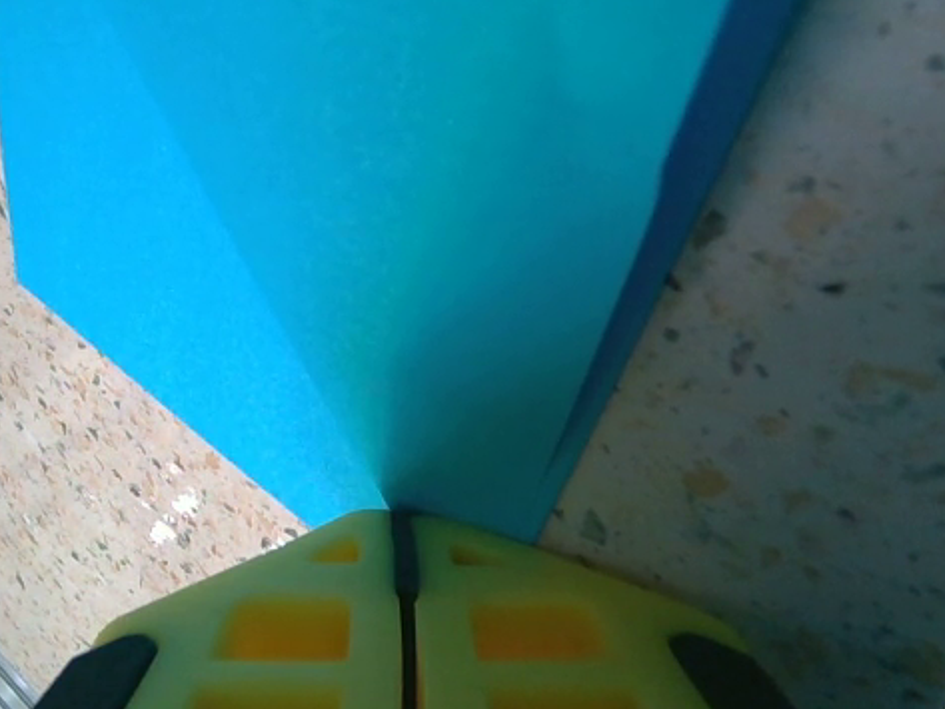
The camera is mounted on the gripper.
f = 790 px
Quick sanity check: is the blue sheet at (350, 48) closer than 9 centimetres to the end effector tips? Yes.
